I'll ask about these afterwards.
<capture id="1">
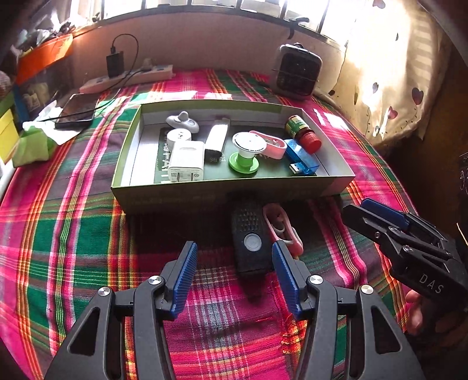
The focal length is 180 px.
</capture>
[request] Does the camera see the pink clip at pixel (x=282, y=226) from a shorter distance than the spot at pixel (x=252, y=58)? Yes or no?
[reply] yes
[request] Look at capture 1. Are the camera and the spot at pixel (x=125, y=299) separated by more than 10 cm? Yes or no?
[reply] no
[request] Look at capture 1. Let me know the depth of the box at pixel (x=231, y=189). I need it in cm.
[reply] approx. 14.2 cm
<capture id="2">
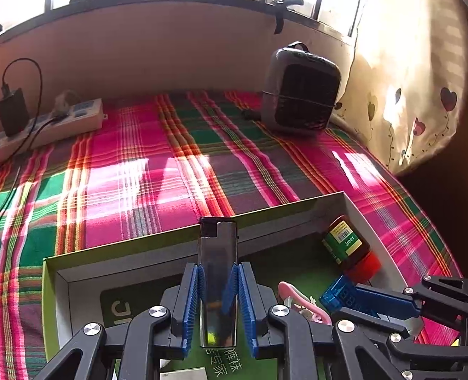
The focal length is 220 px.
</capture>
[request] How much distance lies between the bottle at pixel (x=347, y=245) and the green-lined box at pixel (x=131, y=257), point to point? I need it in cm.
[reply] approx. 15.8 cm
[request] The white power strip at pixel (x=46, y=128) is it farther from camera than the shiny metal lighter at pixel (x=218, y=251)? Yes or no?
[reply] yes
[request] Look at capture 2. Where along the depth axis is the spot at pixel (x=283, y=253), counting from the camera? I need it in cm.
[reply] approx. 16.9 cm
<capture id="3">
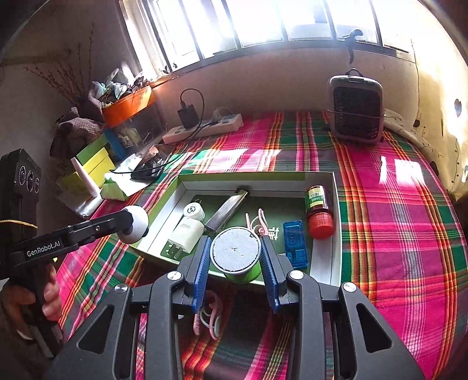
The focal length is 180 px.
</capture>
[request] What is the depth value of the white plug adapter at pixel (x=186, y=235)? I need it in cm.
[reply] approx. 21.3 cm
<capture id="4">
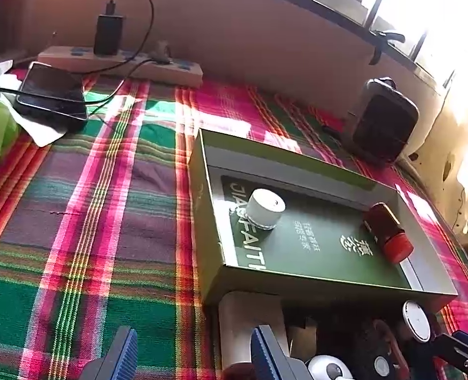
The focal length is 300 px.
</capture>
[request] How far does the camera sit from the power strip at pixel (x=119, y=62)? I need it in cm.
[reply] approx. 40.3 cm
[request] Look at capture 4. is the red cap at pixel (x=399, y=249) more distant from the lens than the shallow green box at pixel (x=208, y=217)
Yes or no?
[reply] yes
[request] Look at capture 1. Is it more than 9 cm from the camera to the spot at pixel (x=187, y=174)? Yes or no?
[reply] yes
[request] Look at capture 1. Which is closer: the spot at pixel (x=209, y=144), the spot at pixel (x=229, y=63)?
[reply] the spot at pixel (x=209, y=144)
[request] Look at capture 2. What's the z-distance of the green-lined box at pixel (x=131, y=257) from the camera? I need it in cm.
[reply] approx. 12.3 cm
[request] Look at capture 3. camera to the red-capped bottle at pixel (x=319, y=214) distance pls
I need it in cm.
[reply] approx. 17.1 cm
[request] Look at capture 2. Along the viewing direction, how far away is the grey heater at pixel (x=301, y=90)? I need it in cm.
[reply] approx. 28.1 cm
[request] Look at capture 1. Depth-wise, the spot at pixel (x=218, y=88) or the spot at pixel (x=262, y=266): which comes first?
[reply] the spot at pixel (x=262, y=266)
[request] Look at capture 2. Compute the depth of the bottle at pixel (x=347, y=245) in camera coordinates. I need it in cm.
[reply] approx. 15.2 cm
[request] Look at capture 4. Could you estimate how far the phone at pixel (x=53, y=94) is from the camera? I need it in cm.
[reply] approx. 26.3 cm
